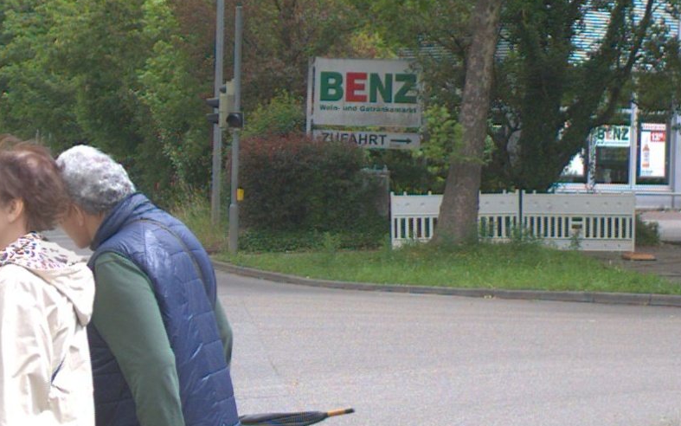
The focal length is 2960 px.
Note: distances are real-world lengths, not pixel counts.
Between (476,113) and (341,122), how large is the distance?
971 cm

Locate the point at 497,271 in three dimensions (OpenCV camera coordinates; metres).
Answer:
(2.21, 0.82, 41.77)

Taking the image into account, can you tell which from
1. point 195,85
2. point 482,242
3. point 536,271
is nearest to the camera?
point 536,271

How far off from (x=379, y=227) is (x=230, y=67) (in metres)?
7.23

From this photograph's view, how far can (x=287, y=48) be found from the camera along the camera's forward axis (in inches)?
2318

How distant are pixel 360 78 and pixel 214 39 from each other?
22.6 feet

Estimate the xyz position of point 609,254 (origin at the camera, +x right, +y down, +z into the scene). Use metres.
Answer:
(4.09, 0.62, 45.29)

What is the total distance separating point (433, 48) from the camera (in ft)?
175

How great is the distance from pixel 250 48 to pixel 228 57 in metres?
0.84

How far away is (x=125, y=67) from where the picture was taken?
242 feet

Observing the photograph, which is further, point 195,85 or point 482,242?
point 195,85

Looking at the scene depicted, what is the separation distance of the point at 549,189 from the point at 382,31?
5.13 metres

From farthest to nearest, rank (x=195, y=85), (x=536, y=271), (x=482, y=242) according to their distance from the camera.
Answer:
1. (x=195, y=85)
2. (x=482, y=242)
3. (x=536, y=271)

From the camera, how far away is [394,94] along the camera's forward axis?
182 ft

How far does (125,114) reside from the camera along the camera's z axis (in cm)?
7451

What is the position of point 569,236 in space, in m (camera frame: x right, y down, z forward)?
(3.78, 0.39, 49.23)

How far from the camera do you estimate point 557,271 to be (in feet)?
140

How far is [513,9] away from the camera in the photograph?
4681 centimetres

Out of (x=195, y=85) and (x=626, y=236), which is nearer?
(x=626, y=236)

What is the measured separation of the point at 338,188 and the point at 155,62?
490 inches

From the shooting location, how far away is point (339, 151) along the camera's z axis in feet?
177

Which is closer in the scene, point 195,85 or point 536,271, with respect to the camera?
point 536,271

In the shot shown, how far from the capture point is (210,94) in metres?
59.0
